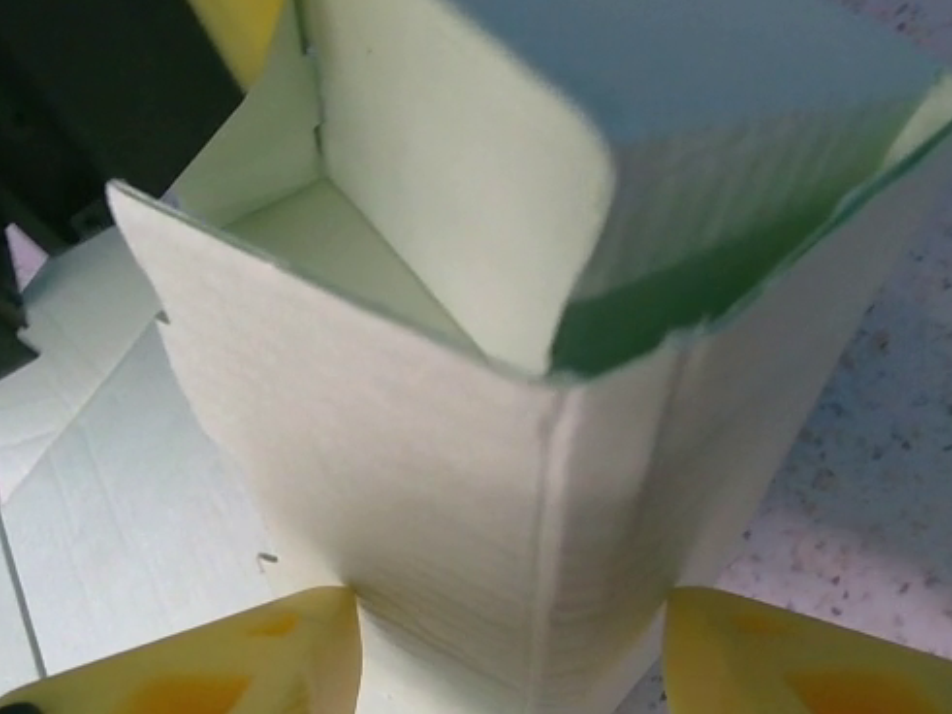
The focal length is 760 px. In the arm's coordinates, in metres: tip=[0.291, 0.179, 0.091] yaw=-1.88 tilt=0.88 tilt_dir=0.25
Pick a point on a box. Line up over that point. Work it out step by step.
Box: pixel (555, 511)
Where the gripper would land: (510, 623)
Gap right in the picture ≈ 0.019 m
Gap up in the picture ≈ 0.012 m
Picture right, in the arm's axes = (cos(yaw), sin(yaw)) = (cos(-1.88), sin(-1.88)) = (-0.304, -0.953)
Picture up, in the arm's axes = (-sin(yaw), cos(yaw)) = (0.953, -0.304)
Move = gap right × picture right + gap up × picture up = 0.019 × (-0.304, -0.953) + 0.012 × (0.953, -0.304) = (0.006, -0.022) m
Target = tip + move = (0.291, 0.179) + (0.006, -0.022) = (0.297, 0.157) m
Distance to move = √(0.006² + (-0.022)²) = 0.023 m
Already lined up (within 0.02 m)? 0.023 ≥ 0.02, so no
